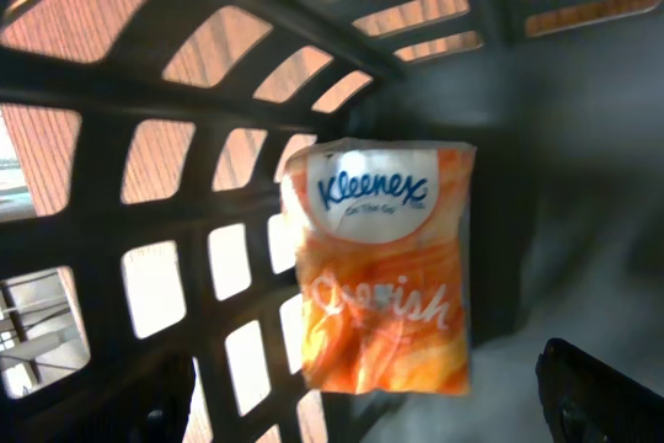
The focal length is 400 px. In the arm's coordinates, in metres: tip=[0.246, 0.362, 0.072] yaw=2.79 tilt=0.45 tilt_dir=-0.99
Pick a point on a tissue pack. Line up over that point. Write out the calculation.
Tissue pack: at (384, 266)
Where the gripper would land: (382, 329)
Gap right in the image ≈ 0.000 m
Gap up in the image ≈ 0.019 m
Image right, in the arm's axes = (cos(yaw), sin(yaw)) = (cos(2.79), sin(2.79)) = (-0.939, 0.344)
Image up, in the arm's axes = (-sin(yaw), cos(yaw)) = (-0.344, -0.939)
Move = gap right × image right + gap up × image up = 0.000 × (-0.939, 0.344) + 0.019 × (-0.344, -0.939) = (-0.007, -0.018) m
New position = tip + move = (0.246, 0.362) + (-0.007, -0.018) = (0.239, 0.344) m
Distance to move = √((-0.007)² + (-0.018)²) = 0.019 m
Lined up already (within 0.02 m)? 0.019 < 0.02, so yes
